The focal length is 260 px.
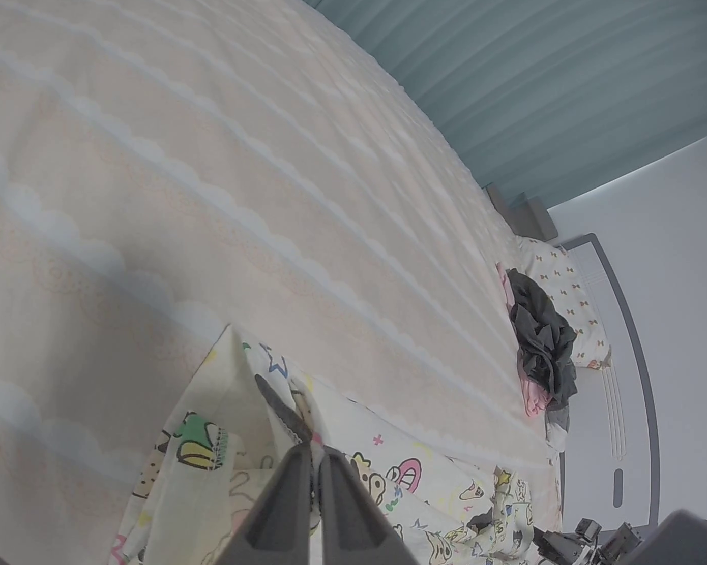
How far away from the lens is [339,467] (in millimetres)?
68

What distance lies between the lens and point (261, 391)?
0.389 ft

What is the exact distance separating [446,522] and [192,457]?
0.725ft

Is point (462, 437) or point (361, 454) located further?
point (462, 437)

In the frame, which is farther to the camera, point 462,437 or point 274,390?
point 462,437

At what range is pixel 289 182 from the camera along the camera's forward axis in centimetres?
21.0

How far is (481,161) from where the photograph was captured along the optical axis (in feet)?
4.43

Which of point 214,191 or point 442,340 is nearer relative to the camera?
point 214,191

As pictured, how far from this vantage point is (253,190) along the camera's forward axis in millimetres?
177

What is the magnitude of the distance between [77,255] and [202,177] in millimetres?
92

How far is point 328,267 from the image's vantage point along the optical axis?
0.20m

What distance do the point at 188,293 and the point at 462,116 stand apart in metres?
1.45

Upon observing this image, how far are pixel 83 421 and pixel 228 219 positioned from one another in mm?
135

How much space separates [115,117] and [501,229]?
3.956ft

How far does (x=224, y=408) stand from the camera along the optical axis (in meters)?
0.11

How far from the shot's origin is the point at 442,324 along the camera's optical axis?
314 mm

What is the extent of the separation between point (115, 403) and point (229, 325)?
0.223 ft

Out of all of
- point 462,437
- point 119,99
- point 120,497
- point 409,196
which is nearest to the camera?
point 120,497

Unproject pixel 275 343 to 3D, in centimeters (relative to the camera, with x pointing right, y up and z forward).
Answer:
(-4.5, -3.5, 14.6)

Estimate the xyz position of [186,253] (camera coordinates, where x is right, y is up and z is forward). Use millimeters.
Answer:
(-89, 17, 126)

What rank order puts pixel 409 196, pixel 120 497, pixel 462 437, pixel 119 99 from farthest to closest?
pixel 409 196 > pixel 462 437 > pixel 119 99 > pixel 120 497

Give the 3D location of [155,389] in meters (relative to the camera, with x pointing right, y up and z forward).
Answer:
(-0.087, -0.046, 0.091)

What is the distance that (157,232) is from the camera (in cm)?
11.7
